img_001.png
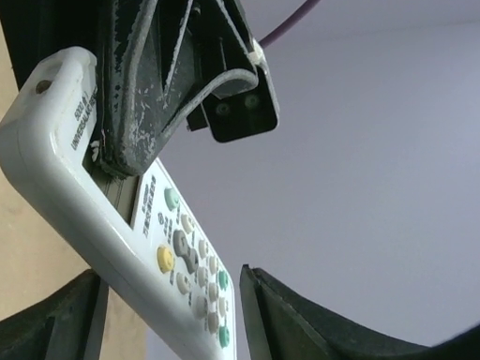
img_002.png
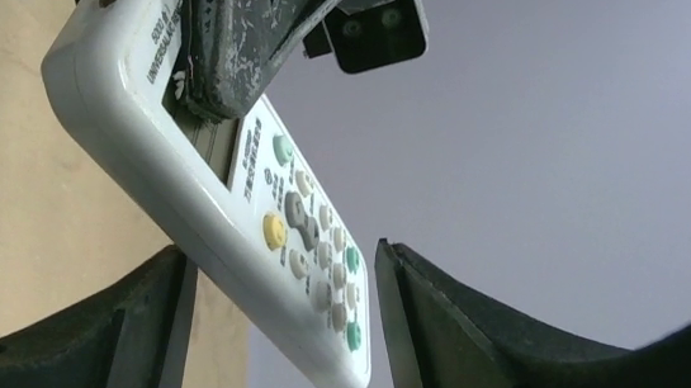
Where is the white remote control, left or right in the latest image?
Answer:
Left
